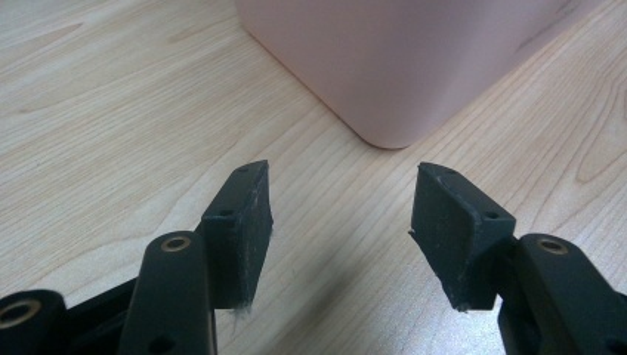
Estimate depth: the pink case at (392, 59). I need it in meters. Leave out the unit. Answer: 0.115
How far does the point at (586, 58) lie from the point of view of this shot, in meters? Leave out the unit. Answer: 0.202
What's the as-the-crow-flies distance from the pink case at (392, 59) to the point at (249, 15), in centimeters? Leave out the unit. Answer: 10.8
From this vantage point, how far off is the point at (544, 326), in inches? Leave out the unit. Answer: 2.2
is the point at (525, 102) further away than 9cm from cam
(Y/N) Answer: Y
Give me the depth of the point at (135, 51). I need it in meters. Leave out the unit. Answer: 0.198
